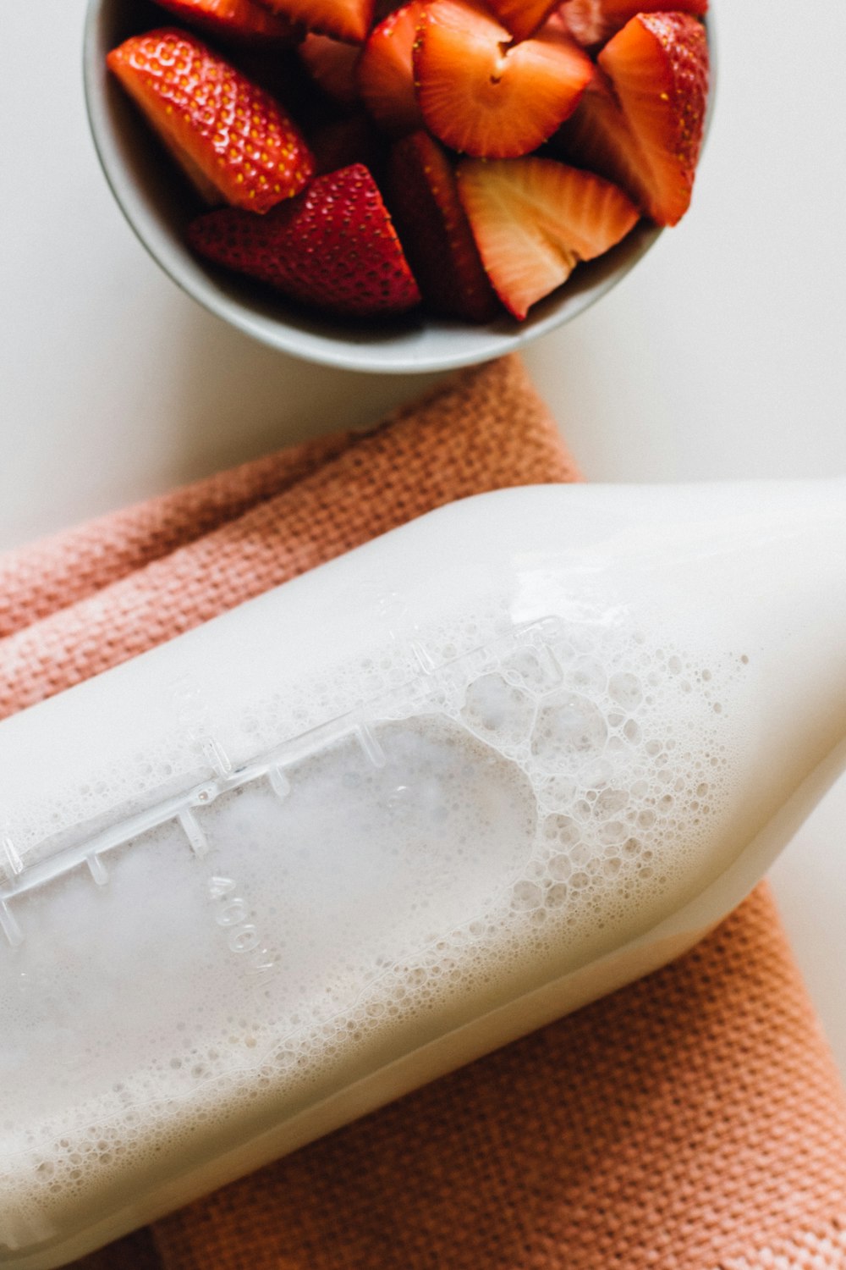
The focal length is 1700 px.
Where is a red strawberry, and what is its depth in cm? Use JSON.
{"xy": [317, 248], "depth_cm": 25.5}
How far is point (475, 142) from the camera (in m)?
0.251
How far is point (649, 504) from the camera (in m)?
0.258
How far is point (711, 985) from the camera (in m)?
0.284
